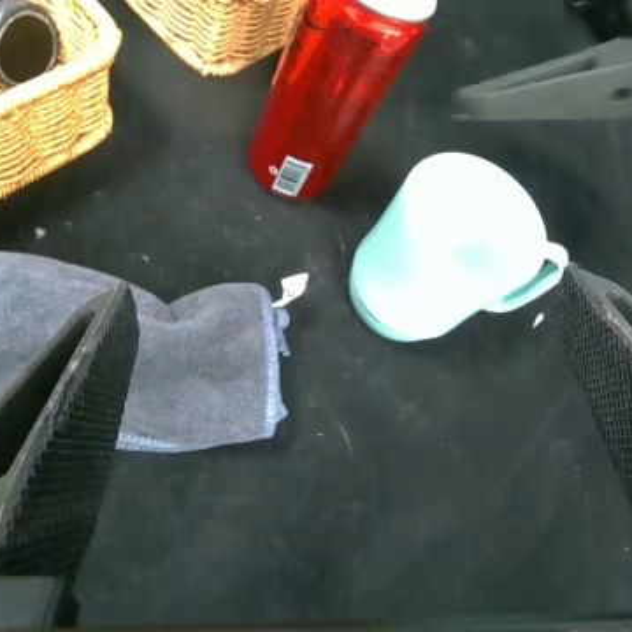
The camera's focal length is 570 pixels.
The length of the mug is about 11.2 centimetres.
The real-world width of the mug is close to 7.4 centimetres.
